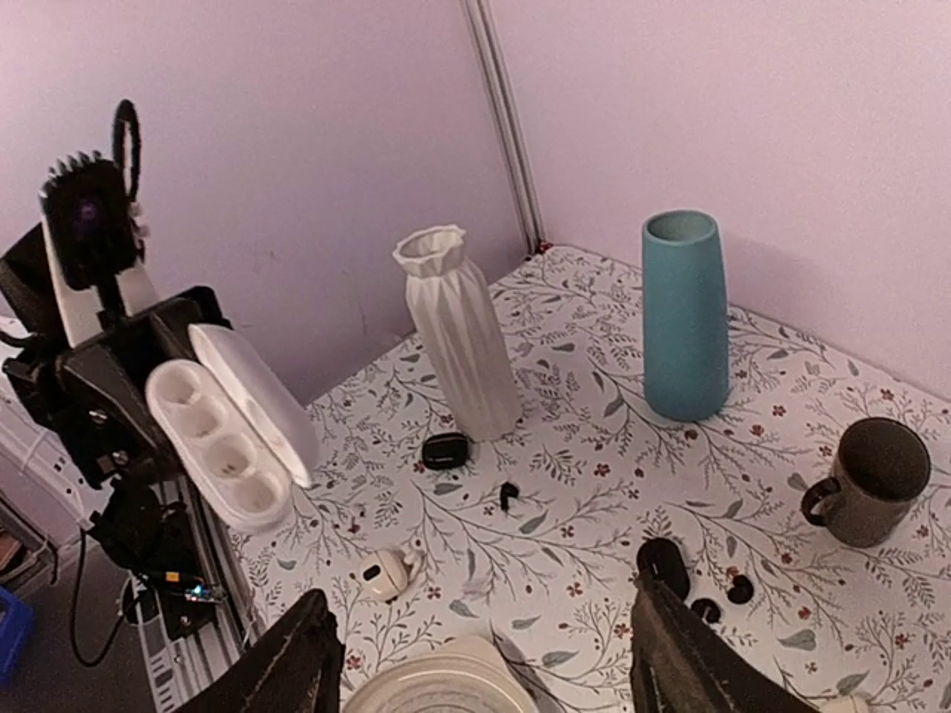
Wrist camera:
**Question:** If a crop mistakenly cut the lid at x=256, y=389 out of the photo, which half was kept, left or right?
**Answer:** right

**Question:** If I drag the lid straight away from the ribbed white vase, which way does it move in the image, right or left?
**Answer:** left

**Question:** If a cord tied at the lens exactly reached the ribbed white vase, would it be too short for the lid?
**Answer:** no

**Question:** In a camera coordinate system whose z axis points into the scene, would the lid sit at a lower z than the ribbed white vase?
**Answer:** yes

